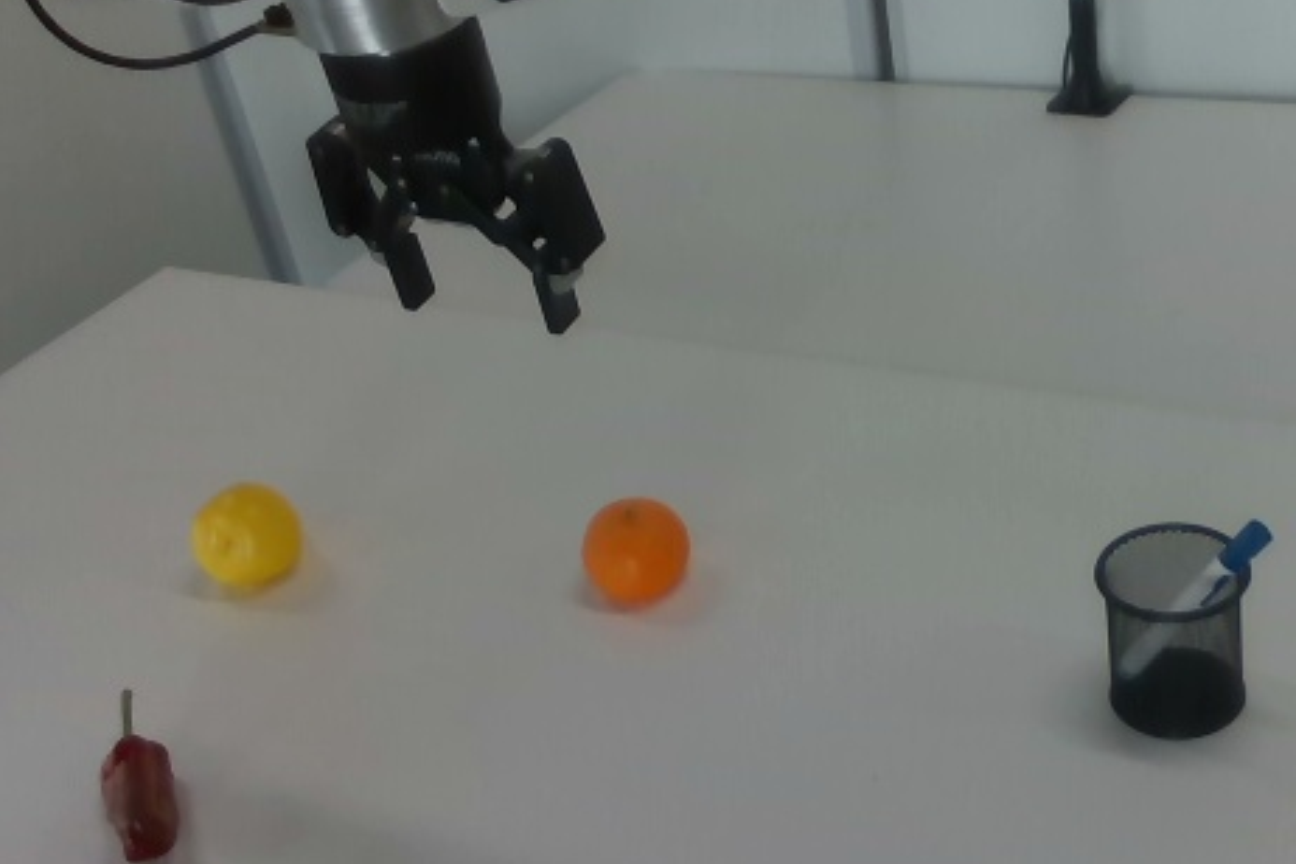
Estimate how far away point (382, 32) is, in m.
0.751
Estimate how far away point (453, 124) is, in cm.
79.4
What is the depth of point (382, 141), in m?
0.794
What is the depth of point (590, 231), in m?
0.840
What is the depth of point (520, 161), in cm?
81.2
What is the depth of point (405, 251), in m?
0.895
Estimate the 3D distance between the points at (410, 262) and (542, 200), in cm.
12.5
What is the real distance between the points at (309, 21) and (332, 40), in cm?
1.3
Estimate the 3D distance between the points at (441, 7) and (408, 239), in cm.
17.0
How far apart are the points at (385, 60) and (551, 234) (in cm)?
11.0
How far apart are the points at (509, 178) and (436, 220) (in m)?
0.047
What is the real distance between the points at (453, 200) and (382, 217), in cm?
5.5
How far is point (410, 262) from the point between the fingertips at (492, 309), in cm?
5.0
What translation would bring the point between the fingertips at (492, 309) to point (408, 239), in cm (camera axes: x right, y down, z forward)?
-4.4, -3.7, -0.2
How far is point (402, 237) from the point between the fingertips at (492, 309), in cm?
6.0
